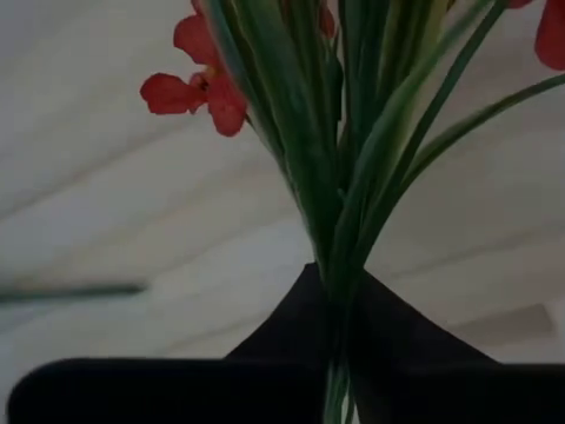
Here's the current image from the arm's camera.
Query: Could you estimate how far the spot at (314, 99) is from the camera?
Result: The spot at (314, 99) lies at roughly 9.2 cm from the camera.
Query: Measure how far the spot at (37, 264) and the spot at (73, 278) are from each other.
Result: The spot at (37, 264) and the spot at (73, 278) sit about 2.5 cm from each other.
Query: distance from camera to the spot at (73, 278)?
Result: The camera sees the spot at (73, 278) at a depth of 20.8 cm.
Query: what's the real distance the spot at (25, 143) to the spot at (314, 99)
Result: A straight line from the spot at (25, 143) to the spot at (314, 99) would be 17.2 cm long.
